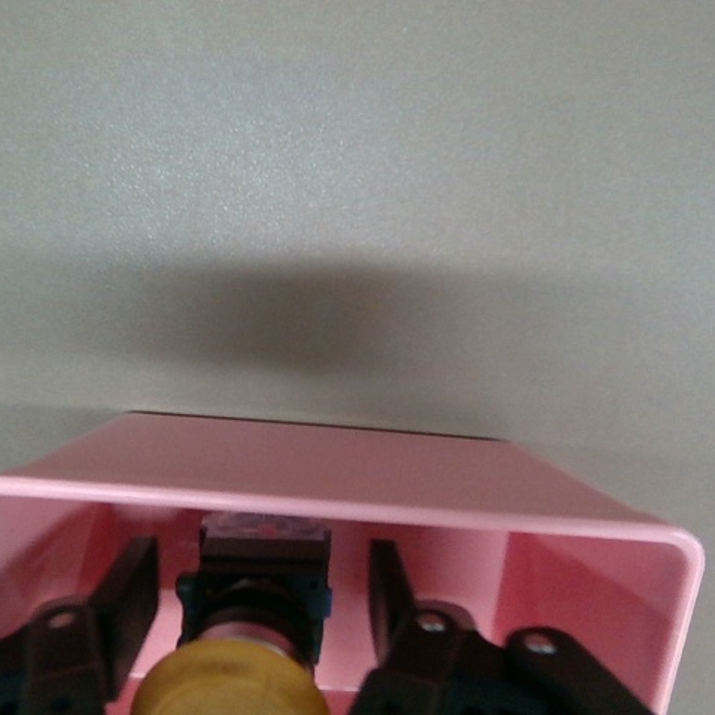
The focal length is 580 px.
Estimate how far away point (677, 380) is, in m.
0.177
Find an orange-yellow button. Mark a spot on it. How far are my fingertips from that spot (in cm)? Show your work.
Where the fingertips would meet: pixel (266, 569), depth ≈ 16.4 cm
Orange-yellow button: pixel (243, 677), depth ≈ 10.1 cm
Forward = object depth − fingertip depth = 10.1 − 16.4 = -6.3 cm
Right of the fingertips ≈ 0.0 cm
Down from the fingertips ≈ -0.4 cm
Straight-line distance = √(forward² + right² + down²) = √((-6.3)² + 0.0² + (-0.4)²) = 6.3 cm
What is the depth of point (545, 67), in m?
0.159
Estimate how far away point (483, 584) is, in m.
0.186
